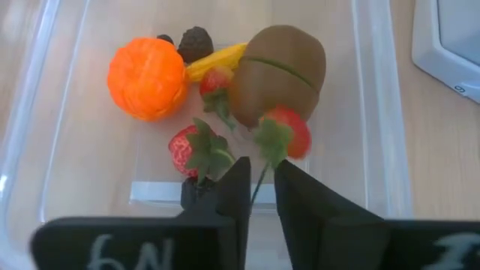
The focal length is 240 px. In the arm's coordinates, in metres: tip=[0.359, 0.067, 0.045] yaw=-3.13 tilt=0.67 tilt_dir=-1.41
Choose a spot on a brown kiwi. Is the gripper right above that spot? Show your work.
Brown kiwi: at (279, 77)
Spot straight below the gripper: (265, 187)
Offset right in the image ≈ 0.010 m
Offset up in the image ≈ 0.051 m
Image right, in the arm's axes = (cos(yaw), sin(yaw)) = (cos(-3.13), sin(-3.13)) = (-1.000, -0.012)
Image up, in the arm's axes = (-sin(yaw), cos(yaw)) = (0.012, -1.000)
Move = offset right * image right + offset up * image up = 0.010 * (-1.000, -0.012) + 0.051 * (0.012, -1.000) = (-0.009, -0.051) m
Target = tip + move = (0.359, 0.067) + (-0.009, -0.051) = (0.350, 0.016) m
Length of the move = sqrt((-0.009)^2 + (-0.051)^2) = 0.052 m
Lined up (within 0.02 m)? 0.052 >= 0.02, so no
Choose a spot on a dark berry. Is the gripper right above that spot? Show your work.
Dark berry: at (196, 47)
Spot straight below the gripper: (265, 187)
Offset right in the image ≈ -0.042 m
Offset up in the image ≈ 0.088 m
Image right, in the arm's axes = (cos(yaw), sin(yaw)) = (cos(-3.13), sin(-3.13)) = (-1.000, -0.012)
Image up, in the arm's axes = (-sin(yaw), cos(yaw)) = (0.012, -1.000)
Move = offset right * image right + offset up * image up = -0.042 * (-1.000, -0.012) + 0.088 * (0.012, -1.000) = (0.043, -0.087) m
Target = tip + move = (0.359, 0.067) + (0.043, -0.087) = (0.402, -0.020) m
Length of the move = sqrt(0.043^2 + (-0.087)^2) = 0.097 m
Lined up (within 0.02 m)? 0.097 >= 0.02, so no
